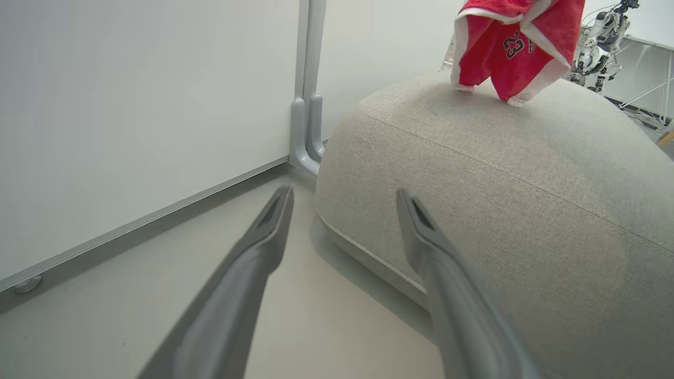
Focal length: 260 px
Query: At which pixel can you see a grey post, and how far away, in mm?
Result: [310, 79], 656 mm
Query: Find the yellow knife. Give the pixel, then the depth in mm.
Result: The camera can't see the yellow knife from here.
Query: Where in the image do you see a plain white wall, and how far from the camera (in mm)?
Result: [132, 106], 376 mm
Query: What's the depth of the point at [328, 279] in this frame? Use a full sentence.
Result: The point at [328, 279] sits 520 mm from the camera.
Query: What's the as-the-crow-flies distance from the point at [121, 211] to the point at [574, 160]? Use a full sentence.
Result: The distance of the point at [121, 211] from the point at [574, 160] is about 688 mm.
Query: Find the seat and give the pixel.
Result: [500, 210]
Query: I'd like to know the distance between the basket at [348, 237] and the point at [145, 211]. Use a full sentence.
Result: I'd need a view that shows the basket, and this one doesn't.
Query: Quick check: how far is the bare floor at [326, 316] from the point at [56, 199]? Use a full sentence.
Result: Going straight from the bare floor at [326, 316] to the point at [56, 199] covers 459 mm.
